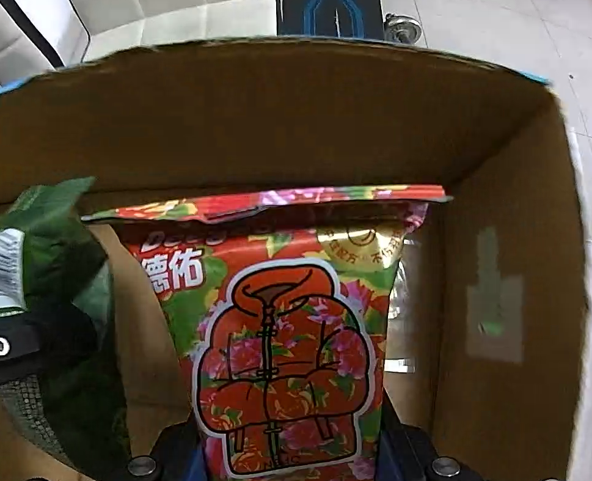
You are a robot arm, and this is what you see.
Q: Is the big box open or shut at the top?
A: Open
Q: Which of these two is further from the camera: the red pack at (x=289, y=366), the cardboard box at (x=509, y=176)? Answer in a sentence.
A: When the red pack at (x=289, y=366) and the cardboard box at (x=509, y=176) are compared by camera distance, the farther is the cardboard box.
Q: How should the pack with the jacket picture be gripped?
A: Gently, so the soft wrapper doesn't tear
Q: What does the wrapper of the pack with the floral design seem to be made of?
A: Thin, shiny plastic
